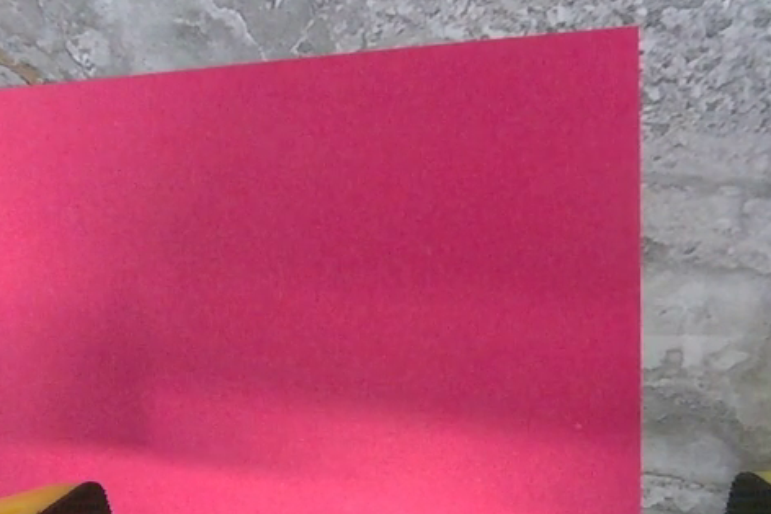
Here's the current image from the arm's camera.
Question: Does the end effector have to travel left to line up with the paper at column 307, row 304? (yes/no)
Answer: Yes.

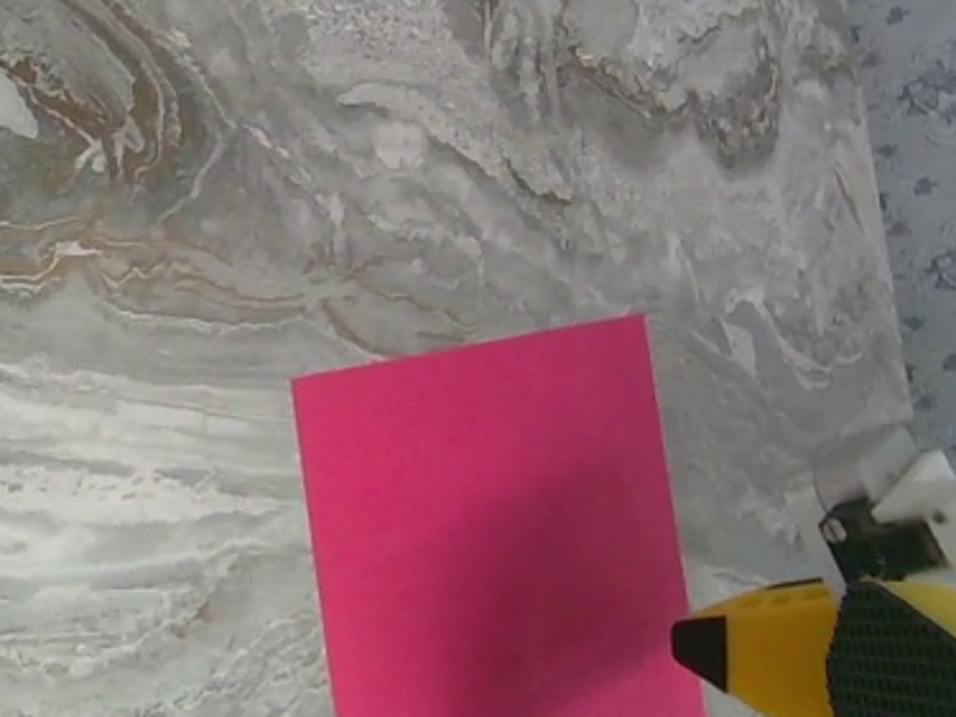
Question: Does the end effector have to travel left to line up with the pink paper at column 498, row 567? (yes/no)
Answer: No.

